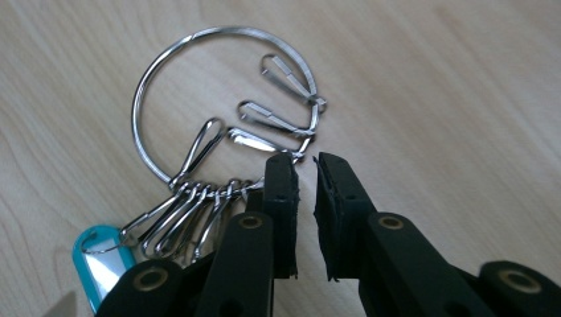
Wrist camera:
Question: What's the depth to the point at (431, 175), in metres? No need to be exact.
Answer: 0.14 m

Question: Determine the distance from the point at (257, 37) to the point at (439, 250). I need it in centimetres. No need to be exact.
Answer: 14 cm

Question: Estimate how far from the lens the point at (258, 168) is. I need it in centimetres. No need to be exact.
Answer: 14 cm

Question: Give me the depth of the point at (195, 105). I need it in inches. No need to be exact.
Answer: 6 in

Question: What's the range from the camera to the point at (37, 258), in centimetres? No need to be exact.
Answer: 12 cm

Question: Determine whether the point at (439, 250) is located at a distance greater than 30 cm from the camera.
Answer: nope

